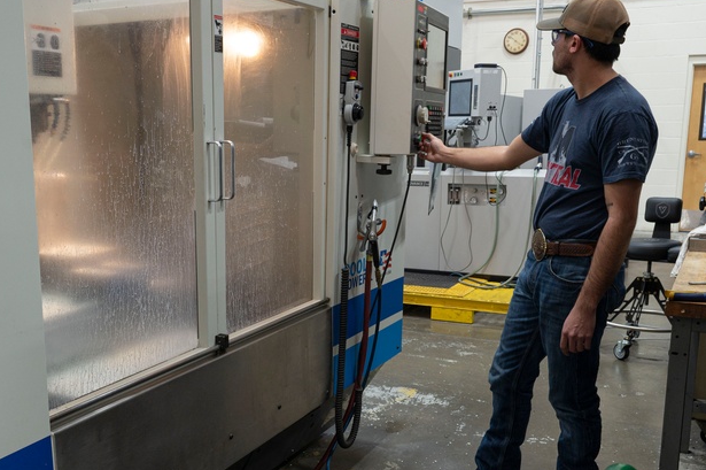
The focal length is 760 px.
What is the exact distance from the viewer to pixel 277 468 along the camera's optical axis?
2767 mm

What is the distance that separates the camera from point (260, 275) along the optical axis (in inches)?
94.0

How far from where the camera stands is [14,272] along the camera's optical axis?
1340 mm

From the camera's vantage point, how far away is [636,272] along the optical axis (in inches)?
250

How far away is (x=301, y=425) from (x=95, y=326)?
129cm

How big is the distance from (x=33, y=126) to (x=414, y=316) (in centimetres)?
380

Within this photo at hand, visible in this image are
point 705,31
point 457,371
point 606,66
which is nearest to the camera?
point 606,66

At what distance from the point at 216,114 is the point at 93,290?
0.56m

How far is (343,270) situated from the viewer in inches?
106

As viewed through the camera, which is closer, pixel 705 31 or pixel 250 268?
pixel 250 268

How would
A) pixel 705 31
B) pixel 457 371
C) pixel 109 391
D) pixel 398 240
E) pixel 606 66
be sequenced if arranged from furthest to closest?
pixel 705 31
pixel 457 371
pixel 398 240
pixel 606 66
pixel 109 391

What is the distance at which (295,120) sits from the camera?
254cm

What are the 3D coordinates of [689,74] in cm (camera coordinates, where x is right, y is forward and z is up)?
(314, 771, 150)

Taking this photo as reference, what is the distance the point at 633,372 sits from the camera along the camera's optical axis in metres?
4.04

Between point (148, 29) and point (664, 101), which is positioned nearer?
point (148, 29)

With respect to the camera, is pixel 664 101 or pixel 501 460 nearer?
pixel 501 460

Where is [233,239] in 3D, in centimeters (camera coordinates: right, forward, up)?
(-35, 223, -1)

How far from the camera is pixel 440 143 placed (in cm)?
275

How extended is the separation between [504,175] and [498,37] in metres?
3.08

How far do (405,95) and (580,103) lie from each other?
0.63 metres

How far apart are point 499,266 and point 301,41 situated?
3.45 m

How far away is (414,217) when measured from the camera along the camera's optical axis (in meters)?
5.81

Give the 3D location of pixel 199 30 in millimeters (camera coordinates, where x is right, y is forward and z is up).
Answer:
(-388, 1916, 512)
